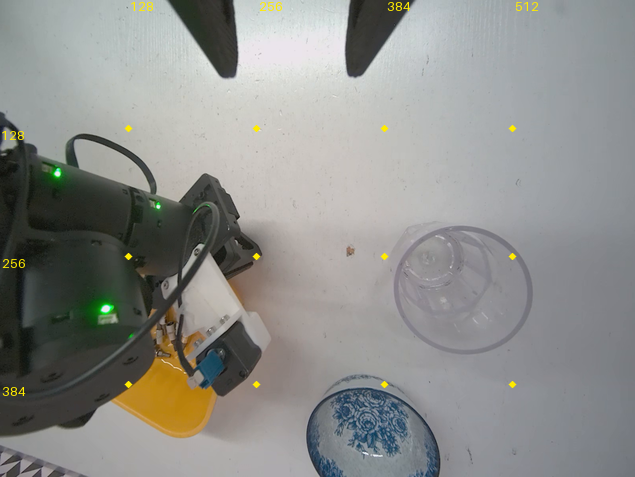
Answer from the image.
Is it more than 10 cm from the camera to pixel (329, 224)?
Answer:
Yes
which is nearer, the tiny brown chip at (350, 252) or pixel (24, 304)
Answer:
Pixel (24, 304)
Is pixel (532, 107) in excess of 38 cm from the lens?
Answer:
No
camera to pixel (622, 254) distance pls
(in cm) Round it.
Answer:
23 cm
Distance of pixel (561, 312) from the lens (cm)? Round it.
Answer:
25 cm
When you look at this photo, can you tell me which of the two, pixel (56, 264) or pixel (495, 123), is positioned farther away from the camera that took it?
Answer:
Pixel (495, 123)
